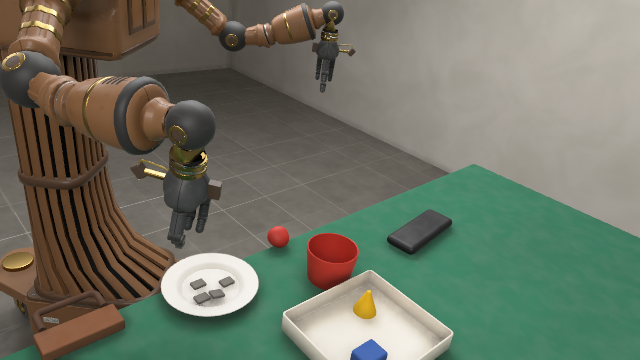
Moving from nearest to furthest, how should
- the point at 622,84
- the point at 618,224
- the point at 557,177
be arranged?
1. the point at 622,84
2. the point at 618,224
3. the point at 557,177

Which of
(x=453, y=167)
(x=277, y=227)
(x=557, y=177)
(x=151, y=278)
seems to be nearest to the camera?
(x=277, y=227)

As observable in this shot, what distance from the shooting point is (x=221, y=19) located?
1524 millimetres

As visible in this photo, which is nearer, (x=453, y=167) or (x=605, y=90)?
(x=605, y=90)

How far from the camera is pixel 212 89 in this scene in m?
4.516

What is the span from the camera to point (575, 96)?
9.011ft

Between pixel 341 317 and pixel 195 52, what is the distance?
450.1cm

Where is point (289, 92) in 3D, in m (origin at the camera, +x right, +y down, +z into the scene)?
(-0.301, -0.863, 4.621)

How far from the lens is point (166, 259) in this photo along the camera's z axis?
1.789 m

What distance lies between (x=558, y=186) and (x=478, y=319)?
7.569ft

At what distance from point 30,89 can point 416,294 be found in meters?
0.831

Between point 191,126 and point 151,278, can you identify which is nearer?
point 191,126

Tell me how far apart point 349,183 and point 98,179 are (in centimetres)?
185.0

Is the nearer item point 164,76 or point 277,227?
point 277,227

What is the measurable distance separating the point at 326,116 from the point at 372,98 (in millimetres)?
545

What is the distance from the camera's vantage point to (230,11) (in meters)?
4.979

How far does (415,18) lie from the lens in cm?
340.0

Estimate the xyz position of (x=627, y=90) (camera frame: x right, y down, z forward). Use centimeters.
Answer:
(167.5, -48.8, 255.1)

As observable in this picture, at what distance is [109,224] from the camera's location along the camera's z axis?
1.602 meters

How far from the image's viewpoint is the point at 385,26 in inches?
142.02

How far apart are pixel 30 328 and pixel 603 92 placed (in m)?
3.012

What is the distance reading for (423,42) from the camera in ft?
11.150

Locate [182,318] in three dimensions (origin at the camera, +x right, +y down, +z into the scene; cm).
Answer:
(-25.4, 25.6, 86.5)
